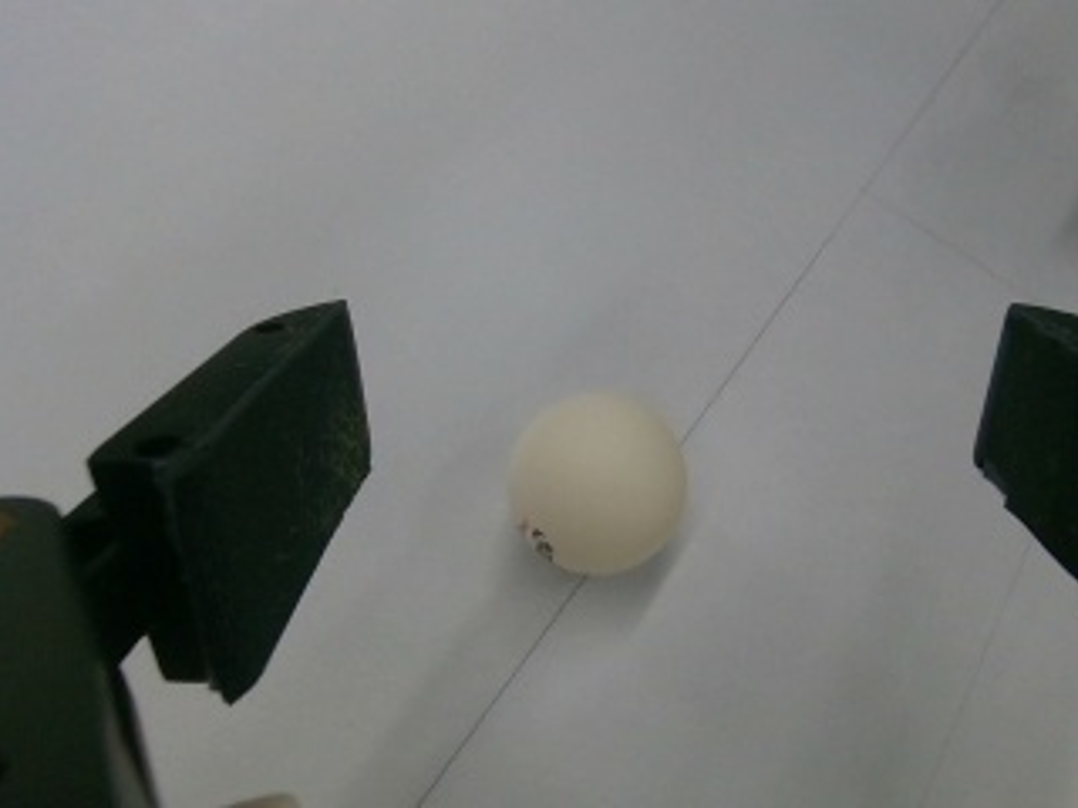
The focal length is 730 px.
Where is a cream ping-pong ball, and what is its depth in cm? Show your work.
Pixel: (597, 462)
Edge pixels: (597, 395), (597, 574)
Size in the image = 574 - 395 = 179 px
Real size ≈ 3.8 cm
Depth = focal length · real size / size in the image = 730 · 3.8 / 179 = 15.5 cm
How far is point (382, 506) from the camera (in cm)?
17.5
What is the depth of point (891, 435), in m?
0.206
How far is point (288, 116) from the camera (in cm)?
22.1
